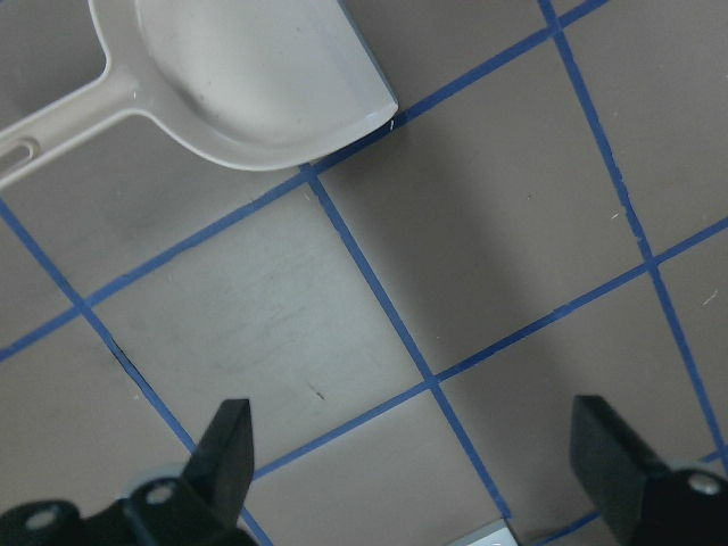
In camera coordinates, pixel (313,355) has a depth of 0.508 m.
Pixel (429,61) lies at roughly 0.443 m from the camera.
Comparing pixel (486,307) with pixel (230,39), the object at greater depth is pixel (486,307).
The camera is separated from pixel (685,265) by 0.512 m.
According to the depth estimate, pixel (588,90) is 0.459 m from the camera.
